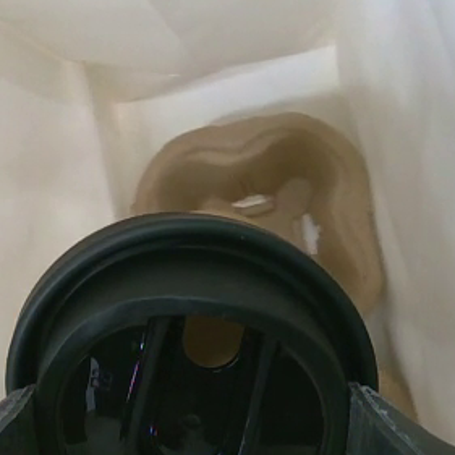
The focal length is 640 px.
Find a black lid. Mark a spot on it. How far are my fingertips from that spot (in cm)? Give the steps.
Where the fingertips would meet: at (196, 400), depth ~ 14.9 cm
Black lid: at (188, 350), depth ~ 14.1 cm
Ahead = object depth - fingertip depth = 14.1 - 14.9 = -0.8 cm
Right of the fingertips ~ -0.2 cm
Down from the fingertips ~ -1.2 cm
Distance = sqrt(ahead**2 + right**2 + down**2) = sqrt((-0.8)**2 + (-0.2)**2 + (-1.2)**2) = 1.5 cm
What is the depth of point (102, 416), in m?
0.14
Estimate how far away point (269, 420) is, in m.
0.14
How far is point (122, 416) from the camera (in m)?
0.14
